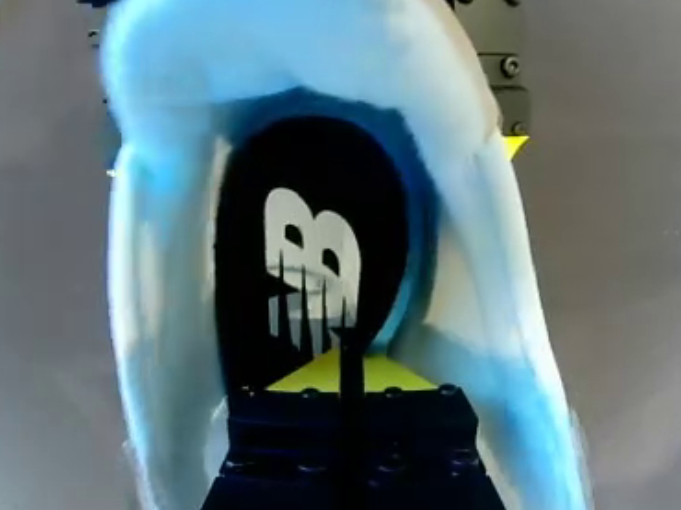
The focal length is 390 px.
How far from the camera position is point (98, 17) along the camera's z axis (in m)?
0.081

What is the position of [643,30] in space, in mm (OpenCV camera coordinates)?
(173, -120, 142)

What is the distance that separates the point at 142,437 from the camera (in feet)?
0.227

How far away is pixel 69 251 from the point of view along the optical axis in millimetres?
150

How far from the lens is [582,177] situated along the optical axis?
0.489 feet

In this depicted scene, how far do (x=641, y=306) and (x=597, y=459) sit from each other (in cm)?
9.0

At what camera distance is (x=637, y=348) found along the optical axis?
6.16 inches

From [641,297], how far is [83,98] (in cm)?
29.1

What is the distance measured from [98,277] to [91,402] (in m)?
0.066

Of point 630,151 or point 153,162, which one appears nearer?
point 153,162

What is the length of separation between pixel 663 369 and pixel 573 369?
7.3cm

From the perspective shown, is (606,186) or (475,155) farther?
(606,186)

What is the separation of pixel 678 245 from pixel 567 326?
8.6 centimetres

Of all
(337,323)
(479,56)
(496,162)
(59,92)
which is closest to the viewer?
(496,162)

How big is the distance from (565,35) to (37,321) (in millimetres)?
299

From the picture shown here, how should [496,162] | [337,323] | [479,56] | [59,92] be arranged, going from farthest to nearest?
[59,92], [337,323], [479,56], [496,162]

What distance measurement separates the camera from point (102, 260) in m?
0.150

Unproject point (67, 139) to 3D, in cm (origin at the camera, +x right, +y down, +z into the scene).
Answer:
(-13.1, -4.9, 14.6)

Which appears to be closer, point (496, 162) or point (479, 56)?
point (496, 162)

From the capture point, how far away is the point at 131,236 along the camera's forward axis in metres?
0.066

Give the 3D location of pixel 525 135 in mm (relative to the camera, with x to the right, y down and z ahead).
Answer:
(50, -31, 92)

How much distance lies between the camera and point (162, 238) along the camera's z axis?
73 mm

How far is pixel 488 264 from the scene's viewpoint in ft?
0.228
